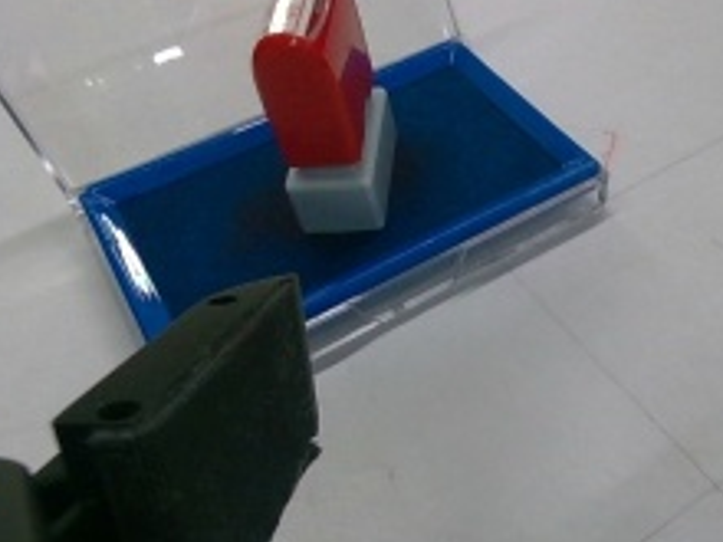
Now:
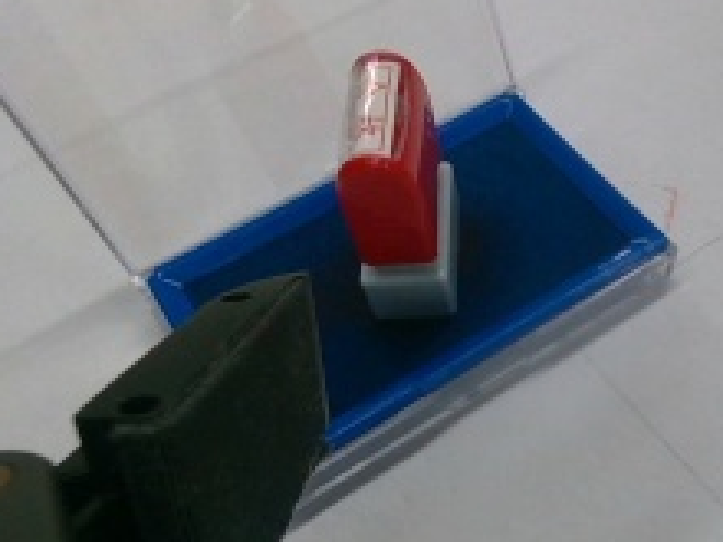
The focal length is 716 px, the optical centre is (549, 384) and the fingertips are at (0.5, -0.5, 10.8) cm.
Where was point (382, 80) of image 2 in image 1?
out of view
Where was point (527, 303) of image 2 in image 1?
[455, 219]
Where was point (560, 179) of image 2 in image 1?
[497, 114]
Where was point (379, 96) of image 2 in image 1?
out of view
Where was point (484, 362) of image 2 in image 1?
[409, 272]
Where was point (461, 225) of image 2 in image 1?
[396, 149]
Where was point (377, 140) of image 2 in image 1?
[293, 23]
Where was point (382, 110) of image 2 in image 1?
out of view
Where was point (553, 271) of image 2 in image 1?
[485, 192]
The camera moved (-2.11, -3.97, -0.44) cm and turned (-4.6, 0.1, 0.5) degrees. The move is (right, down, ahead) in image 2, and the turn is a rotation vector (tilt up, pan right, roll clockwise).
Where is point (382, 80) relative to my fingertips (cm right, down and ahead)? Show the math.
Match in image 1: out of view, so can't triangulate
Depth ≈ 16.9 cm
Right of the camera = (x - centre x) * depth / focal length = (382 - 549) * 16.9 / 716 = -3.9 cm
Down from the camera = (y - centre y) * depth / focal length = (80 - 384) * 16.9 / 716 = -7.2 cm
Offset = (right, down, depth) - fingertips = (-3.9, -7.2, 16.9) - (0.5, -0.5, 10.8) = (-4.4, -6.7, 6.1) cm
Between the fingers? no
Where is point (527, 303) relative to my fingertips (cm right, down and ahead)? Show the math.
Match in image 1: (455, 219)
Lens distortion: small
Without the rotation = (455, 219) rotated by (4.6, -0.1, -0.5) degrees = (450, 158)
Shift in y = 158 - 303 = -145 px
Pixels from centre = 158 - 384 = -226 px
Depth = (focal length * move down - pixels from centre * move ahead) / shift = (716 * (-3.97) - (-226) * (-0.44)) / (-145) = (-2842.52 - 99.44) / (-145) = -2941.96 / (-145) = 20.3 cm
Right of the camera = (x - centre x) * depth / focal length = (527 - 549) * 20.3 / 716 = -0.6 cm
Down from the camera = (y - centre y) * depth / focal length = (303 - 384) * 20.3 / 716 = -2.3 cm
Offset = (right, down, depth) - fingertips = (-0.6, -2.3, 20.3) - (0.5, -0.5, 10.8) = (-1.1, -1.8, 9.5) cm
Between the fingers? no
